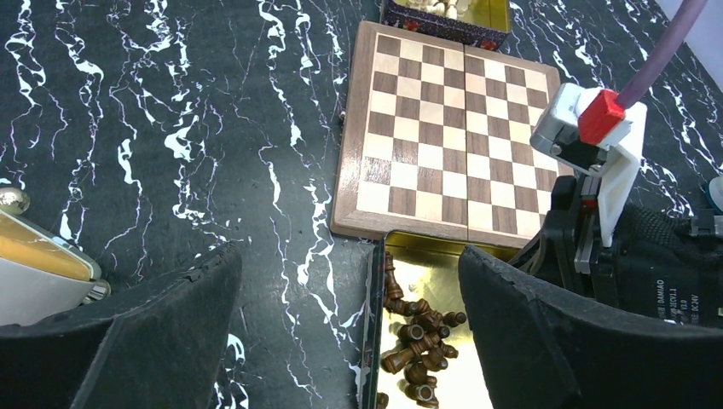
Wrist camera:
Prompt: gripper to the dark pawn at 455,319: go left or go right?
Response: right

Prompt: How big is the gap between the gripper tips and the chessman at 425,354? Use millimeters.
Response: 226 millimeters

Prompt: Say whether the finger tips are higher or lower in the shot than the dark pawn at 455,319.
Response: higher

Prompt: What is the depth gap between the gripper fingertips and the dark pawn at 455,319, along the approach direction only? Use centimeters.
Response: 7 centimeters

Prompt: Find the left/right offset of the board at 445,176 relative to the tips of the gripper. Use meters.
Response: right 0.10 meters

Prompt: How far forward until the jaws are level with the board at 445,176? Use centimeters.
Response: 21 centimeters

